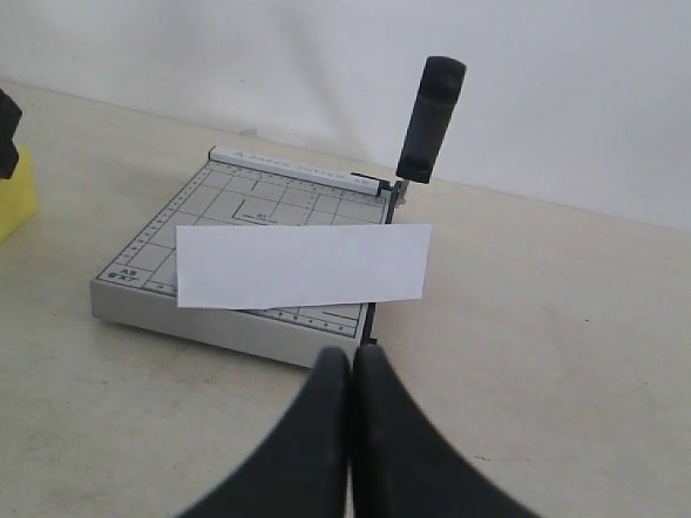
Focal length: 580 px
[request] Depth of pixel (482, 397) from the viewer?
[reply] 39.3 cm
[request] Pixel (181, 273) and pixel (449, 384): distance?
[reply] 19.7 cm
[request] is pixel (352, 322) further away than 50 cm from cam
Answer yes or no.
[reply] no
